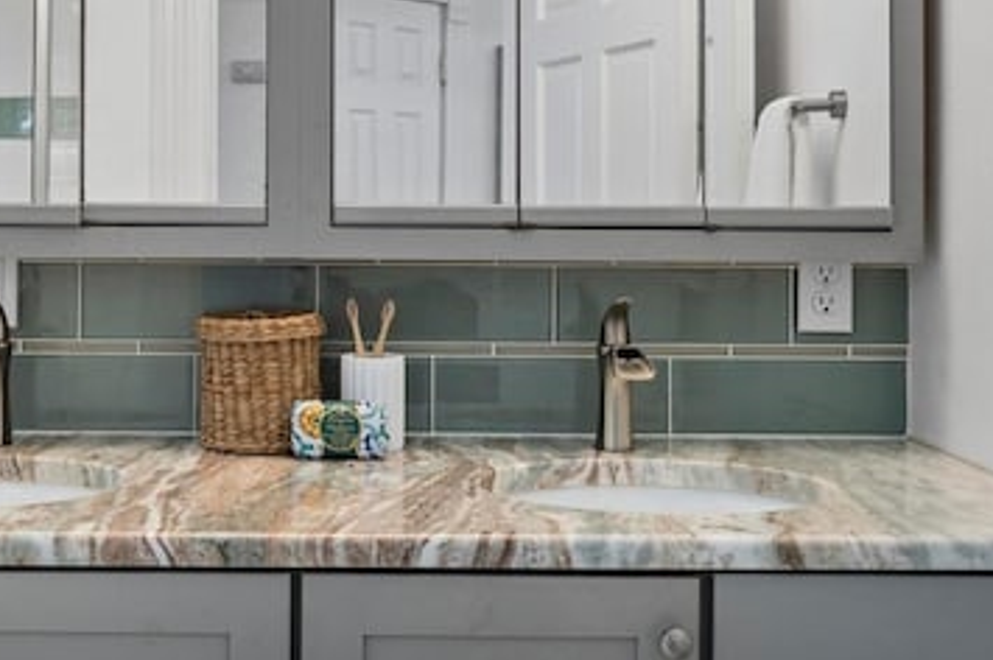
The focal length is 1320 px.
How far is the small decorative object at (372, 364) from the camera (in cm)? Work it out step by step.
Opposite edges: (388, 298), (388, 451)
Physical span parallel to the image plane ≈ 21.8 cm
Apparent span = 451 − 298 = 153 px
Distance = focal length × physical span ÷ apparent span = 1320 × 21.8 ÷ 153 = 188.1 cm
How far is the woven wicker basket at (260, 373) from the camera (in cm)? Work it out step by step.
Opposite edges: (260, 309), (260, 455)
Physical span parallel to the image plane ≈ 20.9 cm
Apparent span = 455 − 309 = 146 px
Distance = focal length × physical span ÷ apparent span = 1320 × 20.9 ÷ 146 = 189.0 cm
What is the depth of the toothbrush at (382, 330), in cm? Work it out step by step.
Opposite edges: (391, 299), (378, 355)
Physical span parallel to the image plane ≈ 8.5 cm
Apparent span = √((391 − 378)² + (355 − 299)²) = 57 px
Distance = focal length × physical span ÷ apparent span = 1320 × 8.5 ÷ 57 = 196.8 cm
